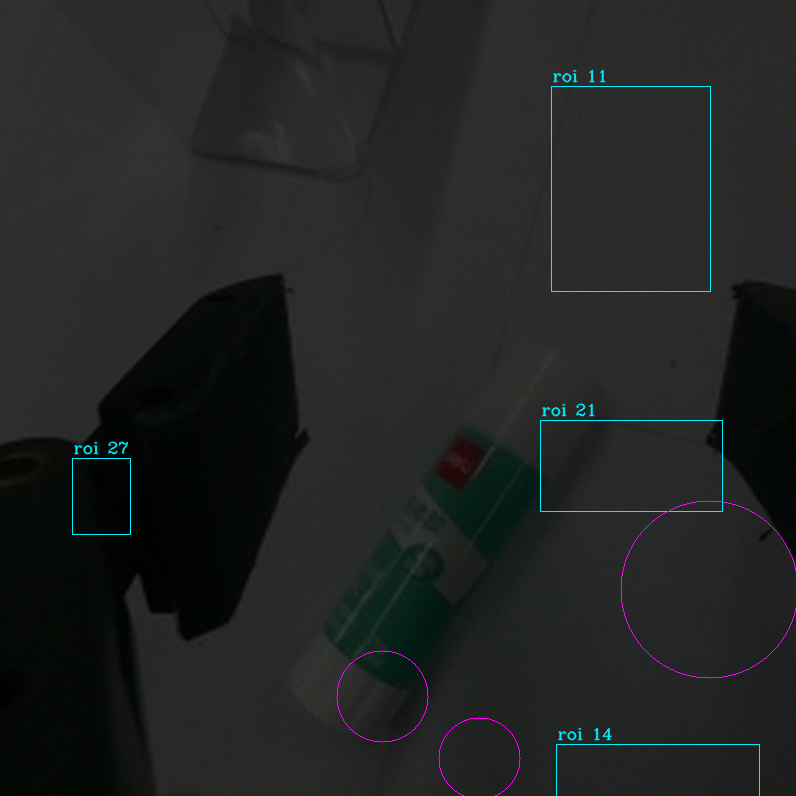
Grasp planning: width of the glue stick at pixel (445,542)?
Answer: 23 mm
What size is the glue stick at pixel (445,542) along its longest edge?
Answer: 97 mm
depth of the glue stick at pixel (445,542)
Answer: 156 mm
